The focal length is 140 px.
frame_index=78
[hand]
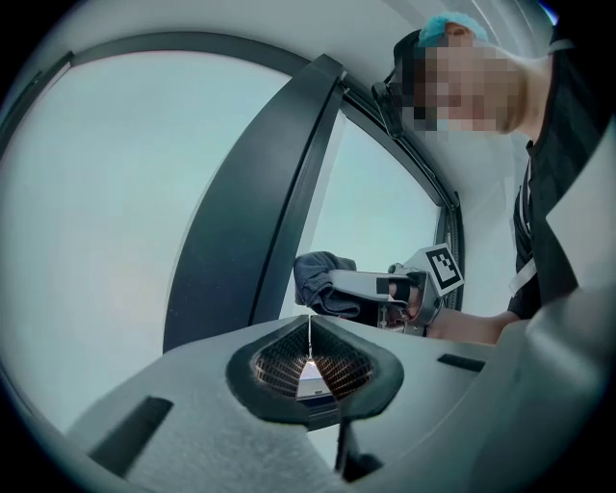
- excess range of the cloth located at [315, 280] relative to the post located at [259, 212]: 3 centimetres
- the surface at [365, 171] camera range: 44 centimetres
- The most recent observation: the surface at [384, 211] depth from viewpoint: 48 centimetres
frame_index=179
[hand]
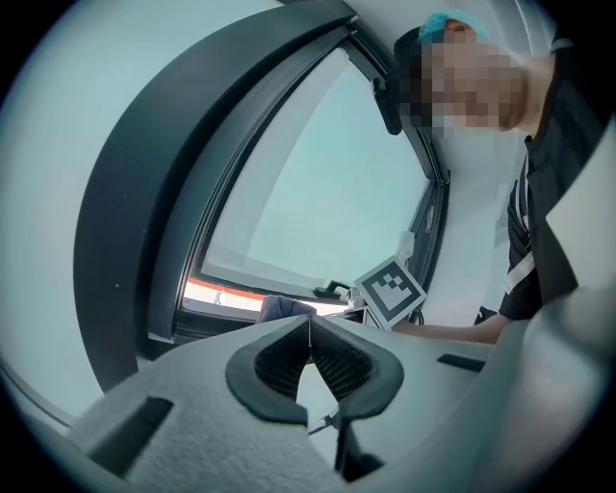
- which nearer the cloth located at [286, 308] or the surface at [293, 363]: the surface at [293, 363]
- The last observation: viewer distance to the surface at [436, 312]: 53 centimetres
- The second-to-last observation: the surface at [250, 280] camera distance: 13 centimetres
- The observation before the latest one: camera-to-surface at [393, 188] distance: 49 centimetres
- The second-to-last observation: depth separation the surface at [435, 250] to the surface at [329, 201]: 23 centimetres
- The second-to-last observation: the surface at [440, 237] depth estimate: 62 centimetres
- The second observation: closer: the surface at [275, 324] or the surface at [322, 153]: the surface at [275, 324]
